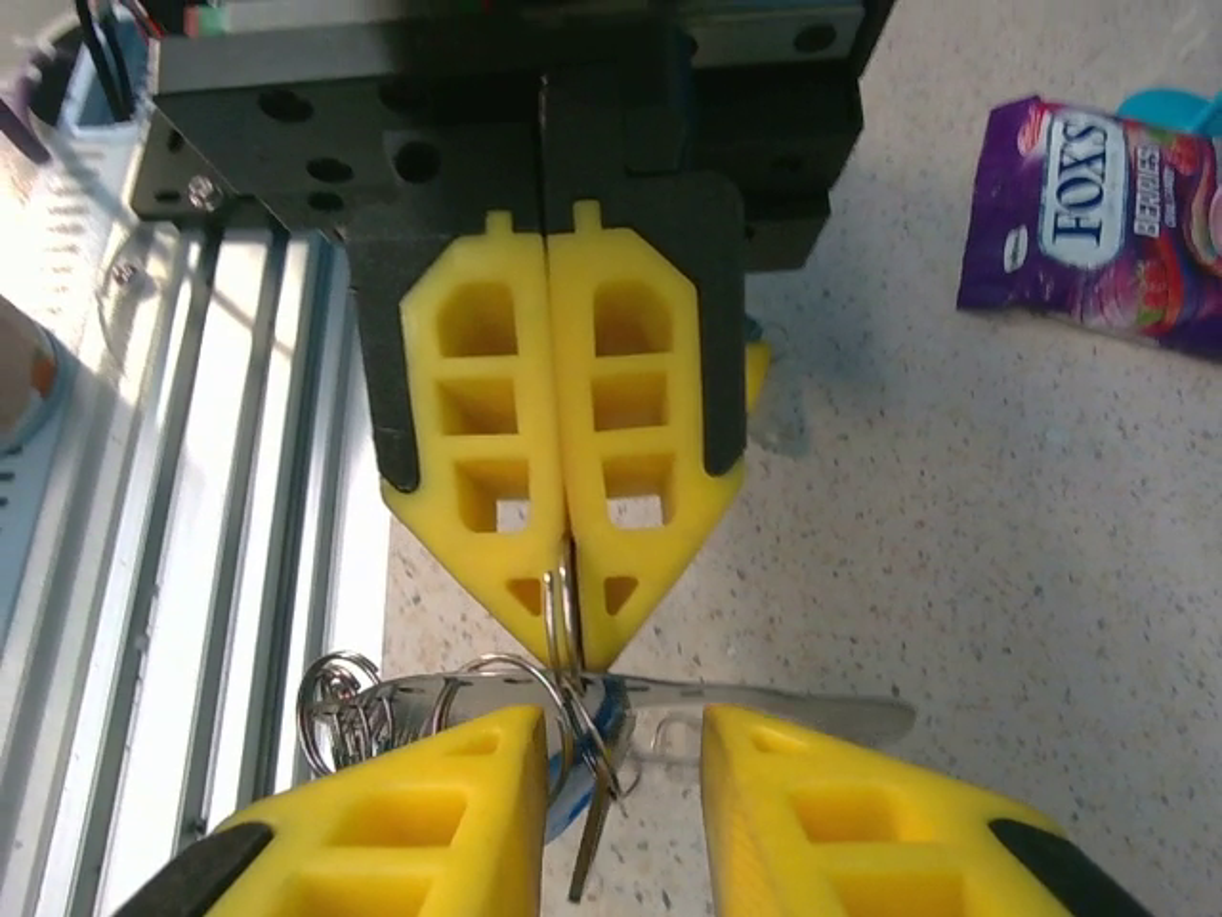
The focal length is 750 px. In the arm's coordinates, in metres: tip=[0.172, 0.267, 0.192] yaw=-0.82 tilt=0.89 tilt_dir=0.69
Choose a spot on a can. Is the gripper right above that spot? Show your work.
Can: pixel (31, 363)
Where the gripper would land: (583, 785)
Error right in the picture ≈ -0.216 m
Error up in the picture ≈ 0.150 m
Picture right, in the arm's axes = (cos(yaw), sin(yaw)) = (cos(-0.82), sin(-0.82)) = (0.682, -0.731)
Picture up, in the arm's axes = (-sin(yaw), cos(yaw)) = (0.731, 0.682)
Move = error right × picture right + error up × picture up = -0.216 × (0.682, -0.731) + 0.150 × (0.731, 0.682) = (-0.038, 0.260) m
New position = tip + move = (0.172, 0.267) + (-0.038, 0.260) = (0.134, 0.527) m
Length of the move = √((-0.038)² + 0.260²) = 0.263 m
Lined up (within 0.02 m)? 0.263 ≥ 0.02, so no
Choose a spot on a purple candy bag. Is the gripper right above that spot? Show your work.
Purple candy bag: pixel (1096, 209)
Where the gripper would land: (583, 785)
Error right in the picture ≈ 0.231 m
Error up in the picture ≈ 0.240 m
Picture right, in the arm's axes = (cos(yaw), sin(yaw)) = (cos(-0.82), sin(-0.82)) = (0.682, -0.731)
Picture up, in the arm's axes = (-sin(yaw), cos(yaw)) = (0.731, 0.682)
Move = error right × picture right + error up × picture up = 0.231 × (0.682, -0.731) + 0.240 × (0.731, 0.682) = (0.333, -0.005) m
New position = tip + move = (0.172, 0.267) + (0.333, -0.005) = (0.505, 0.262) m
Length of the move = √(0.333² + (-0.005)²) = 0.333 m
Lined up (within 0.02 m)? 0.333 ≥ 0.02, so no
